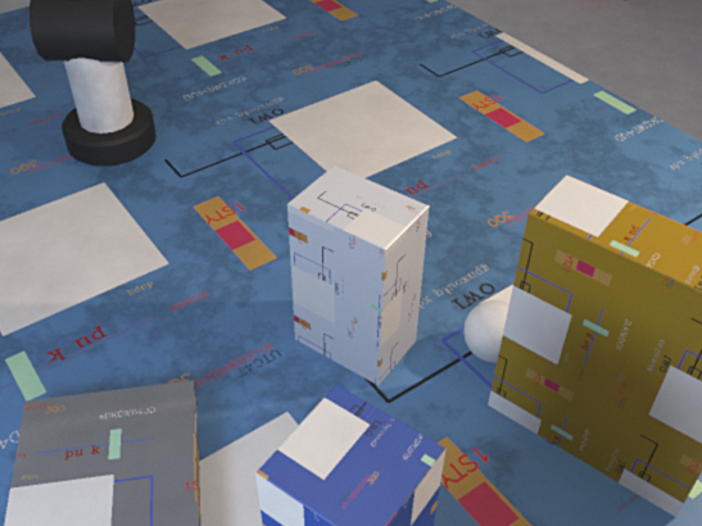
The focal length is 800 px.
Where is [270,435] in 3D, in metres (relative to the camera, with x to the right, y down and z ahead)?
(-0.068, 0.146, 0.674)

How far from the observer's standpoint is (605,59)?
251.9 centimetres

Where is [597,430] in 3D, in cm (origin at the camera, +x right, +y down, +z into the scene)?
(19.3, 13.1, 62.5)

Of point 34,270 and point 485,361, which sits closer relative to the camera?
point 485,361

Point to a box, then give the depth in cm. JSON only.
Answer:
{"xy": [626, 339], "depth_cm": 55.4}

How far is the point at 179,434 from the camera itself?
646 mm

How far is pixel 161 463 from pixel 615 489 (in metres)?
0.362

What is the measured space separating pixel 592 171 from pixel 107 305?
22.58 inches

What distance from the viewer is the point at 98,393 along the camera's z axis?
0.675m

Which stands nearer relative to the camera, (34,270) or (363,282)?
(363,282)

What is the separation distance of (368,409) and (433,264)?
1.326 ft

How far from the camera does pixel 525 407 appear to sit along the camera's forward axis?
0.667m

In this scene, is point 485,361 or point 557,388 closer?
point 557,388

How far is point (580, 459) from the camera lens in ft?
2.160

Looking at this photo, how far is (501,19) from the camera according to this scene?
2.712 meters

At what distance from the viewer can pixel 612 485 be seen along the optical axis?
643 mm

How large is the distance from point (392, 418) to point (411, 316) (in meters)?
0.280

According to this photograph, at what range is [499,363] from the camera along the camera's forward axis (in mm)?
657
